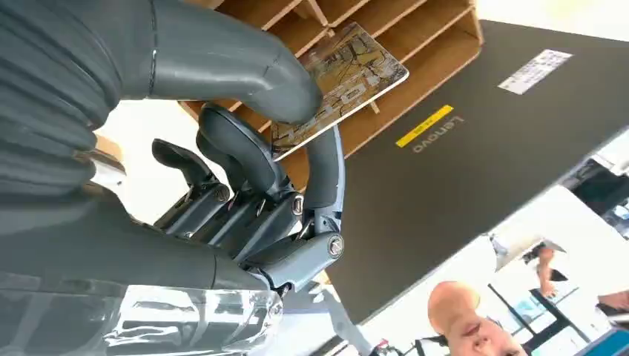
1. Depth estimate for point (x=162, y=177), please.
34.1 centimeters.
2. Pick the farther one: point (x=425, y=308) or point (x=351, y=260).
Point (x=425, y=308).
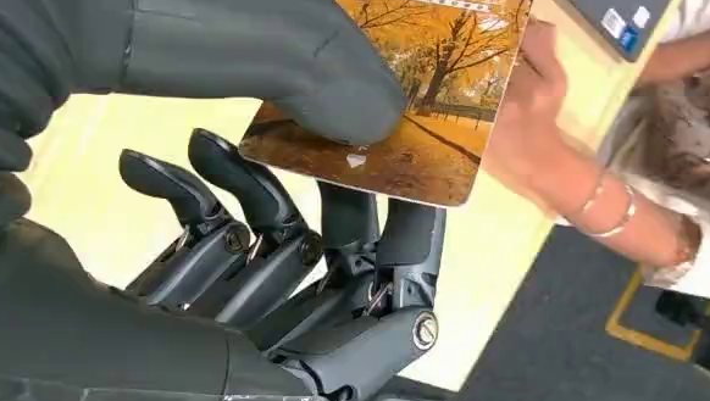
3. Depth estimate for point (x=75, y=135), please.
32.1 centimeters.
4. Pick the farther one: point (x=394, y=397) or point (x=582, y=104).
Point (x=394, y=397).
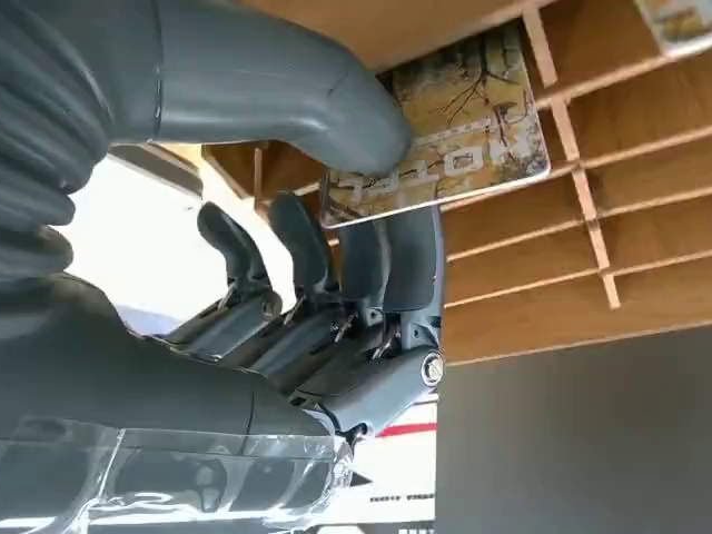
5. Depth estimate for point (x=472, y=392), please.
29.9 centimeters.
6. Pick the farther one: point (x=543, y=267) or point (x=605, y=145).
Point (x=543, y=267).
